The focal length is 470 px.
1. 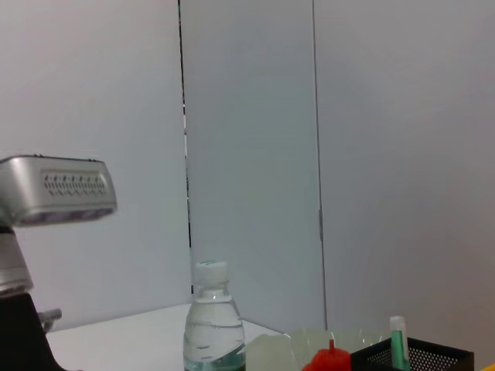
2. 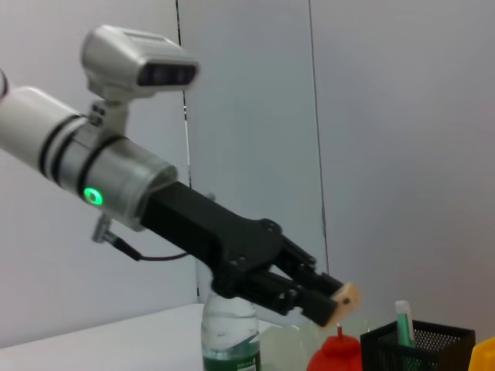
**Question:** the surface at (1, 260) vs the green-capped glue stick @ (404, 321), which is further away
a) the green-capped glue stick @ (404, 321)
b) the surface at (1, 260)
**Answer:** b

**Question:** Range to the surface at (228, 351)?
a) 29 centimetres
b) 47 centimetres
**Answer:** b

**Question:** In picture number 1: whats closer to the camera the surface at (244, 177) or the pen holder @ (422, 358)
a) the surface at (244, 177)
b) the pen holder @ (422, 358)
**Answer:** b

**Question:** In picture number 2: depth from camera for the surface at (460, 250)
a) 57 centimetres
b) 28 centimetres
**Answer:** a

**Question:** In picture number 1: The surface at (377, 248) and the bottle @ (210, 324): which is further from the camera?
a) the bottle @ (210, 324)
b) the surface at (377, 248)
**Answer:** b

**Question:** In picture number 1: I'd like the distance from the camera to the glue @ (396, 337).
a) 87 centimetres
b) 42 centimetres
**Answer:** b

